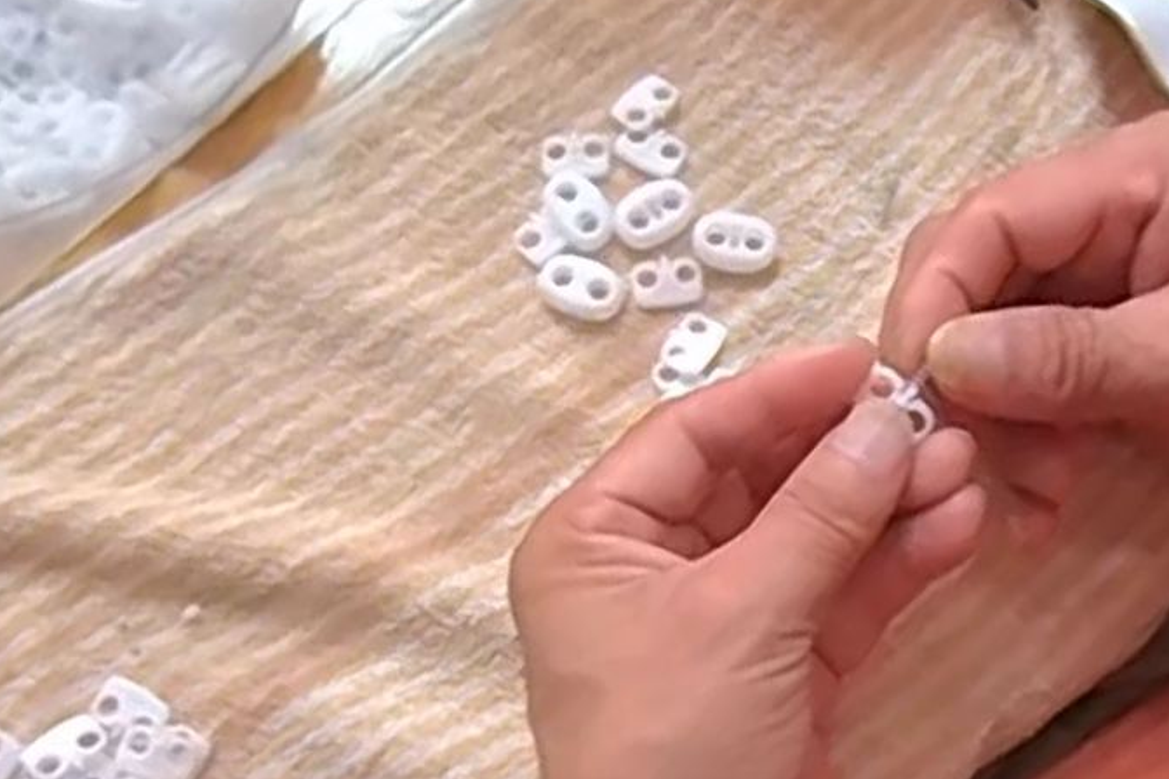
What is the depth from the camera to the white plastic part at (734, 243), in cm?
36.8
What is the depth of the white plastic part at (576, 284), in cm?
36.5
